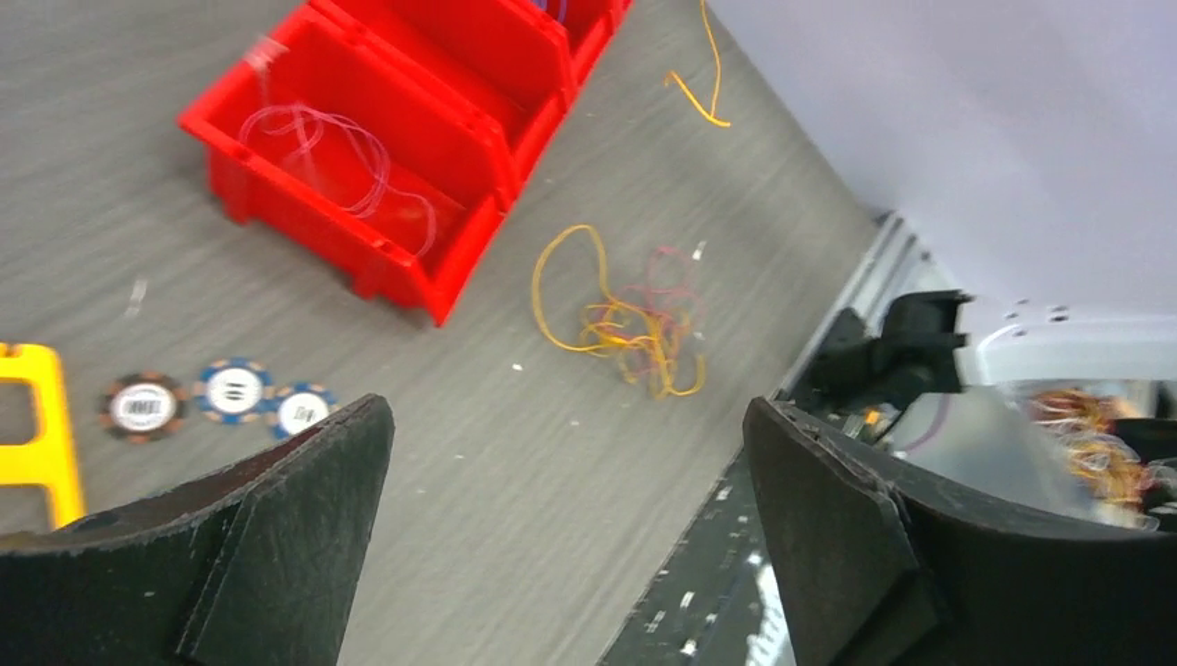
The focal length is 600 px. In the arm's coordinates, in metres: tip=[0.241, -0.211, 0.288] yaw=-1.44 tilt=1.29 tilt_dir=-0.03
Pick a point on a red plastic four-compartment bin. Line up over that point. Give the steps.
Red plastic four-compartment bin: at (479, 82)
Going straight down, the gripper lands at: (376, 507)
Error right in the picture ≈ 0.040 m
Error up in the picture ≈ 0.354 m
Picture right, in the arm's axes = (cos(yaw), sin(yaw)) = (cos(-1.44), sin(-1.44)) = (0.130, -0.991)
Picture up, in the arm's axes = (-sin(yaw), cos(yaw)) = (0.991, 0.130)
Move = error right × picture right + error up × picture up = 0.040 × (0.130, -0.991) + 0.354 × (0.991, 0.130) = (0.356, 0.006) m
Goal = tip + move = (0.241, -0.211) + (0.356, 0.006) = (0.597, -0.205) m
Distance to move = √(0.356² + 0.006²) = 0.356 m
Lined up before moving (within 0.02 m)? 0.356 ≥ 0.02, so no
